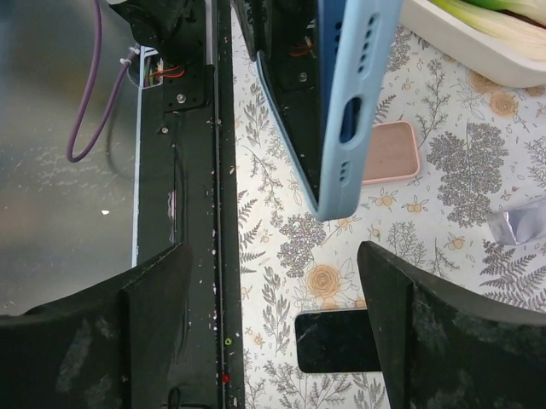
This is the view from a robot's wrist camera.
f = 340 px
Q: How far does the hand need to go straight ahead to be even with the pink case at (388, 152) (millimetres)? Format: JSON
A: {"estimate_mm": 245}
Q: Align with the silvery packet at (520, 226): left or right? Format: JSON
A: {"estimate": "right"}
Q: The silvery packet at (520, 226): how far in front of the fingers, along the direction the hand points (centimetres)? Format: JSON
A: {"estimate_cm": 12.0}
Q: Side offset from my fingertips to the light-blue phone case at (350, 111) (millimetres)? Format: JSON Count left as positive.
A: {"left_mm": -19}
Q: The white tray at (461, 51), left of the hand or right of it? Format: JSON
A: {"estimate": "right"}
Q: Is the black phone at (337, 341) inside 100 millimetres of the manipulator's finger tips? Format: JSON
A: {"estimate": false}
